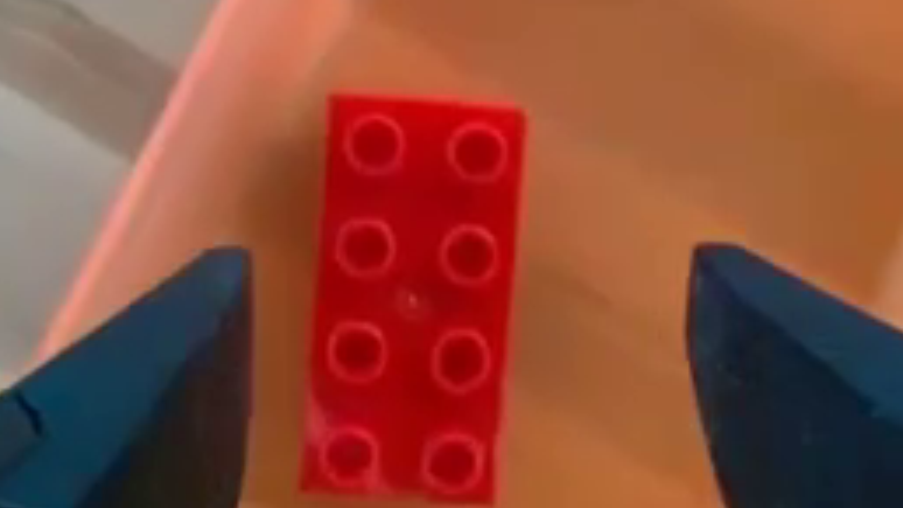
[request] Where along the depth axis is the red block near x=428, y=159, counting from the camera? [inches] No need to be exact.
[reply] Roughly 7 in.
